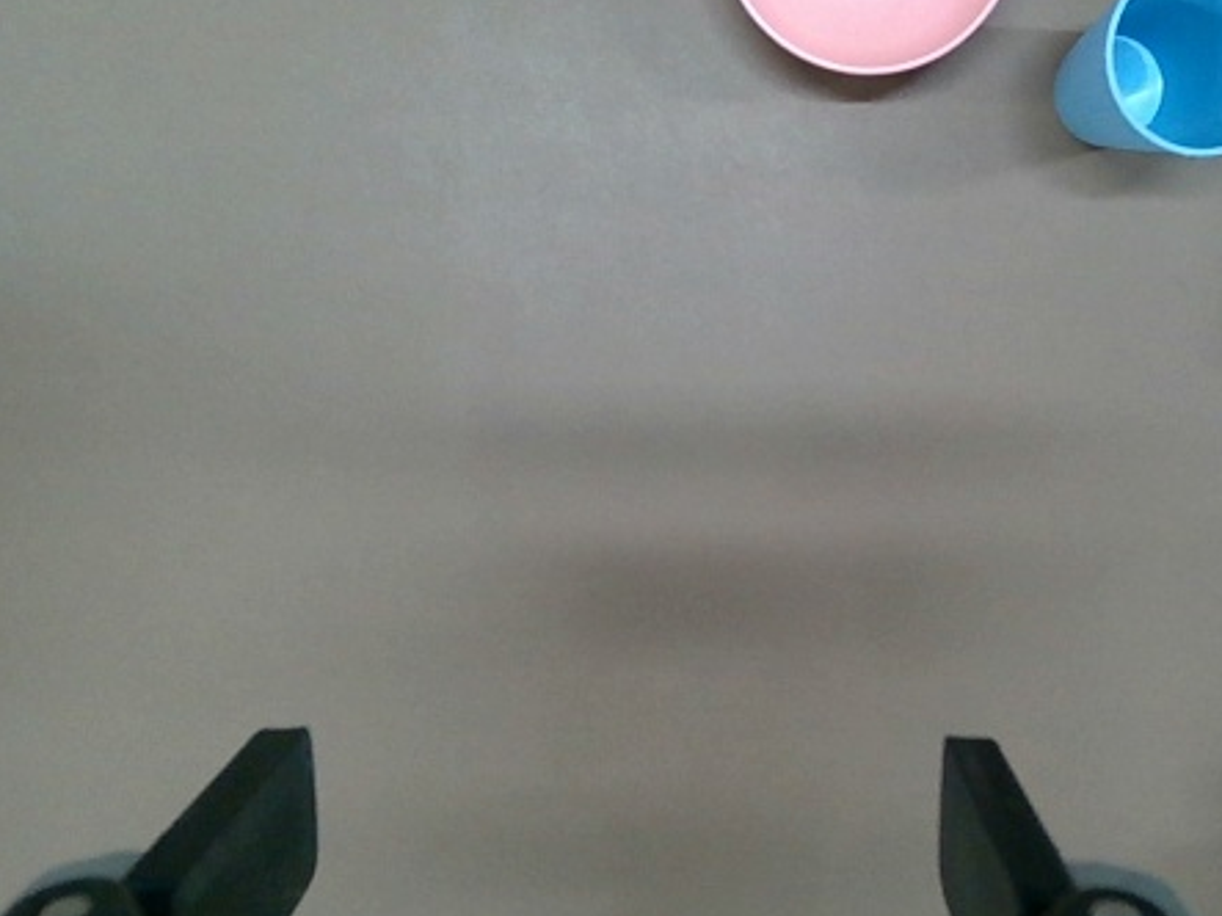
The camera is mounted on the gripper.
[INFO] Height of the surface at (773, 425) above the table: 0 inches.
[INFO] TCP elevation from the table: 15 inches.
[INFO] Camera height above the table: 21 inches.
